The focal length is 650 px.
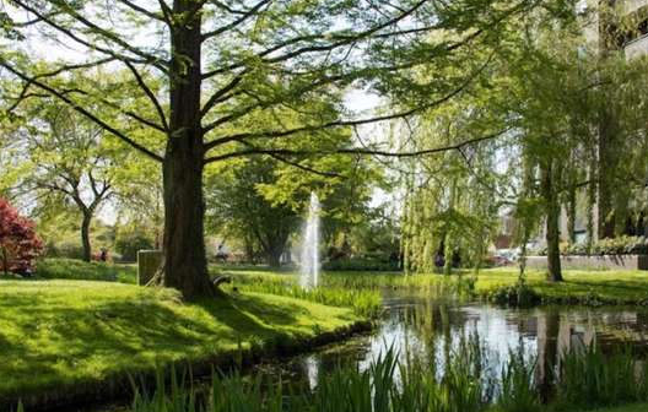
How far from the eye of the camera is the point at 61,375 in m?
8.14

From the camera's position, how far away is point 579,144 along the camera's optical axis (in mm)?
20111

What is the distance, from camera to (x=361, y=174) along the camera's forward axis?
571 inches

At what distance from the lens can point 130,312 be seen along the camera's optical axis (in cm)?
1142

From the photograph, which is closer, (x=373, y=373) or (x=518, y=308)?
(x=373, y=373)

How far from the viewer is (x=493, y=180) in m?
14.3

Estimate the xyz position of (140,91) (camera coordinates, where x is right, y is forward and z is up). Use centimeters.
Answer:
(-384, 1390, 241)

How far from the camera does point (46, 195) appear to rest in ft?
116

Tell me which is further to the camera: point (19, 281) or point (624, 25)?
point (624, 25)

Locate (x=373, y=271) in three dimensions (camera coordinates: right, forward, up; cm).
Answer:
(292, 3821, -385)

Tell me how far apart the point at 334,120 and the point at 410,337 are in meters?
4.78

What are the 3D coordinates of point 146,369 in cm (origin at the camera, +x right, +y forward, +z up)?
(-238, 885, -221)

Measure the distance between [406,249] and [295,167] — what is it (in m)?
5.28

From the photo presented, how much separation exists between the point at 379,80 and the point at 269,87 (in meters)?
1.93

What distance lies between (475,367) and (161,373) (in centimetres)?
416

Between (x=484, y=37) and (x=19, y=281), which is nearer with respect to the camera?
(x=484, y=37)

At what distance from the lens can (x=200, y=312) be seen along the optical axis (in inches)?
488

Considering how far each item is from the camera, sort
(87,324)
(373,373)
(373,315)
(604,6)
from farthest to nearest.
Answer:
(604,6) > (373,315) > (87,324) > (373,373)

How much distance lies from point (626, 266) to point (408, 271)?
12.8 metres

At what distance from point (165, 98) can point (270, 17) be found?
7.80 meters

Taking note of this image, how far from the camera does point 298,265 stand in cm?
4964

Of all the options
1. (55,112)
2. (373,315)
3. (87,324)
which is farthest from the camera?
(373,315)

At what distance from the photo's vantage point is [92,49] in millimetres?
11514
